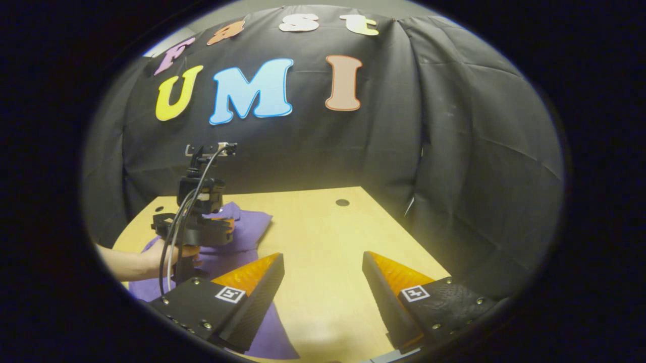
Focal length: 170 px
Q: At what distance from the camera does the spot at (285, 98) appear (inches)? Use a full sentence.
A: The spot at (285, 98) sits 19.5 in from the camera.
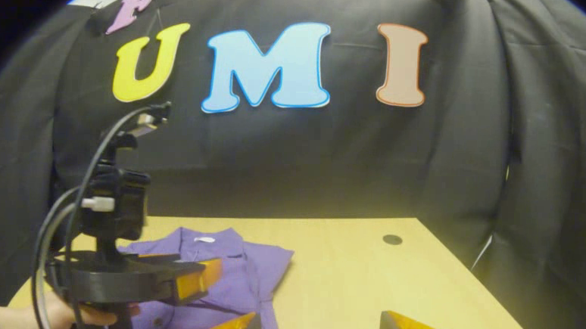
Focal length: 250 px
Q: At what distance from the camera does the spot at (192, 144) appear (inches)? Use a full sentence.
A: The spot at (192, 144) sits 25.5 in from the camera.
